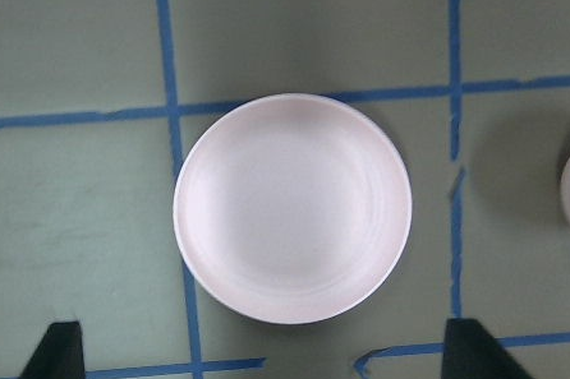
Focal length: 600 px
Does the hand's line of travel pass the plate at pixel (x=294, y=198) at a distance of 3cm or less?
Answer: no
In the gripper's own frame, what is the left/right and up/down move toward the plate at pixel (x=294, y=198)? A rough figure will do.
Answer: right: 5cm, then down: 4cm
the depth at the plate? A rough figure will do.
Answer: 52cm
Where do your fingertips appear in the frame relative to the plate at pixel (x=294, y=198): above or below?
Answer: below
